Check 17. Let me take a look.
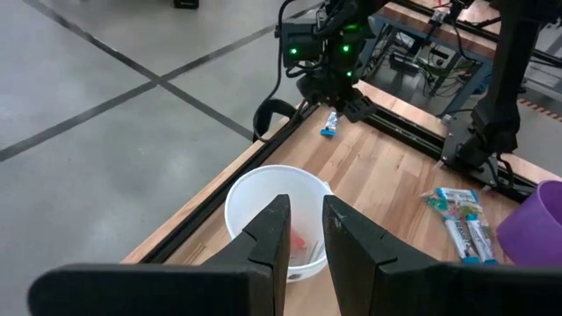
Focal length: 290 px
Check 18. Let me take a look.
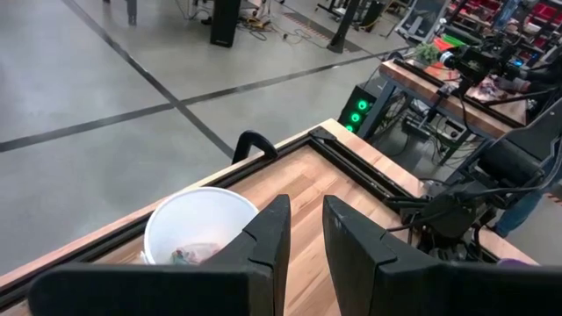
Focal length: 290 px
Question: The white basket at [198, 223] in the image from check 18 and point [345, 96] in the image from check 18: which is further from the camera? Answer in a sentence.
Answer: The more distant is point [345, 96] in the image from check 18.

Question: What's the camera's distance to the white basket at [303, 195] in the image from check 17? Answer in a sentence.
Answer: I'd estimate 16.2 inches.

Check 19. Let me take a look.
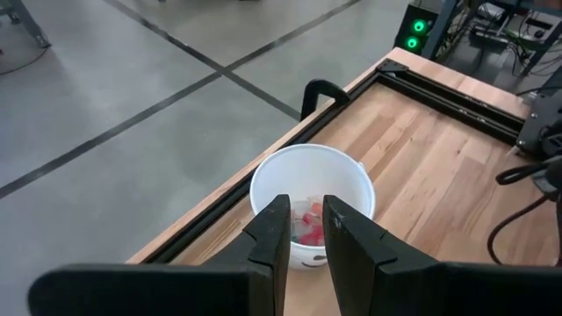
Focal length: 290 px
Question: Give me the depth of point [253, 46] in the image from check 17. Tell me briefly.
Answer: Approximately 108.0 inches.

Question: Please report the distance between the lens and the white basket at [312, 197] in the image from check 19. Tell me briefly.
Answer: 17.0 inches or so.

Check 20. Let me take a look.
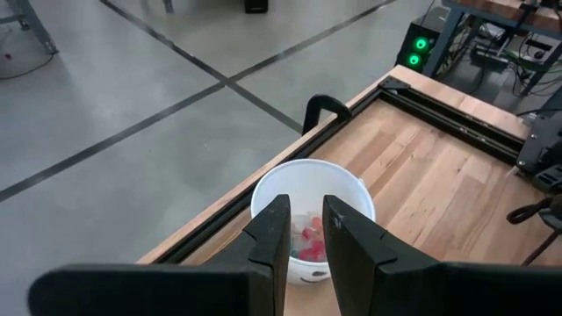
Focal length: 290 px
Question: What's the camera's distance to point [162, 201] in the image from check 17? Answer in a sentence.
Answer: It's about 56.1 inches away.

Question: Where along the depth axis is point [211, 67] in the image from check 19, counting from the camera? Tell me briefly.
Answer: Estimated at 88.2 inches.

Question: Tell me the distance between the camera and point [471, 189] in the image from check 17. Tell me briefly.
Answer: Roughly 24.3 inches from the viewpoint.

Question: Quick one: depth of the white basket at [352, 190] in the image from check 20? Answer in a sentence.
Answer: Its depth is about 14.6 inches.

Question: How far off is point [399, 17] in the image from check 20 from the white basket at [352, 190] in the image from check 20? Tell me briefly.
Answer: Around 143.1 inches.

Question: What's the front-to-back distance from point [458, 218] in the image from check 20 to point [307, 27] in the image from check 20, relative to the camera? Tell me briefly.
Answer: Around 98.9 inches deeper.

